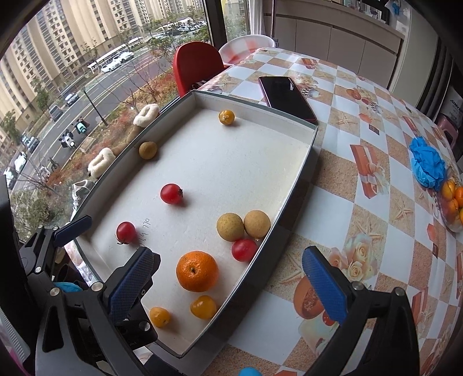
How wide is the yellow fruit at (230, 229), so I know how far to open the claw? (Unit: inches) Looks like 1.0 in.
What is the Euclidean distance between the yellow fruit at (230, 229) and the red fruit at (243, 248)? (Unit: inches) It's about 0.8 in.
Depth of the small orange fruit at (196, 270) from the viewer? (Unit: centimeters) 13.4 cm from the camera.
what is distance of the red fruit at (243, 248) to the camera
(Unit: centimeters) I'd say 15.1 cm.
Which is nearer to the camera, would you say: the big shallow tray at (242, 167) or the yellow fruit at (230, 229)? The yellow fruit is closer.
